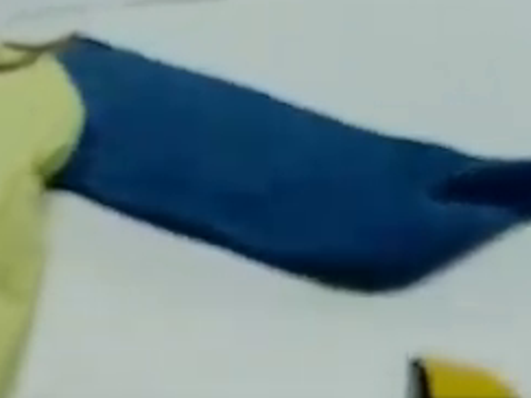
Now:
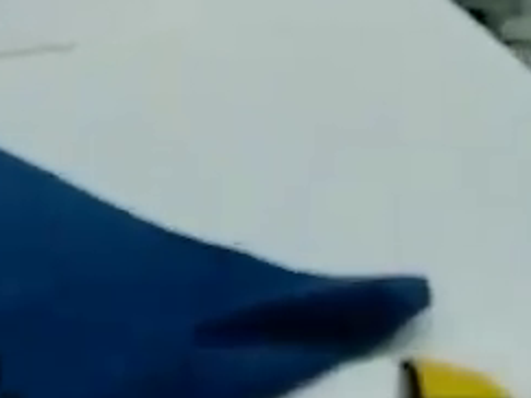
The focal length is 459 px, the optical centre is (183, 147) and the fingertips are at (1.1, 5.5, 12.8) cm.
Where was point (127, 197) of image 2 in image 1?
[321, 105]
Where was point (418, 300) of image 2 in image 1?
out of view
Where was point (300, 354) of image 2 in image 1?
[495, 210]
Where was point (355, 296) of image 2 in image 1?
[523, 169]
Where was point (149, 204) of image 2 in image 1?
[341, 109]
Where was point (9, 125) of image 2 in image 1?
[191, 54]
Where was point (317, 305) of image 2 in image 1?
[499, 176]
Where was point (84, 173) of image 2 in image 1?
[277, 89]
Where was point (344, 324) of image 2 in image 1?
[518, 192]
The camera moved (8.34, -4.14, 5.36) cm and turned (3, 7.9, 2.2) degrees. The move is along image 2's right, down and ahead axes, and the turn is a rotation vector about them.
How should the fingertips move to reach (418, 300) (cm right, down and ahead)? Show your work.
In image 1: out of view, so can't triangulate
Depth ≈ 15.9 cm
Right of the camera ≈ 9.4 cm
Down from the camera ≈ 6.1 cm
From the fingertips = (right, down, depth) − fingertips = (9.4, 6.1, 15.9) − (1.1, 5.5, 12.8) = (8.3, 0.6, 3.1) cm
Between the fingers? no
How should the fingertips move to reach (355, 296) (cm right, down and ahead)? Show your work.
In image 1: (523, 169)
Lens distortion: too large to triangulate
Depth ≈ 15.7 cm
Right of the camera ≈ 6.4 cm
Down from the camera ≈ 5.6 cm
From the fingertips = (right, down, depth) − fingertips = (6.4, 5.6, 15.7) − (1.1, 5.5, 12.8) = (5.3, 0.1, 2.9) cm
Between the fingers? no
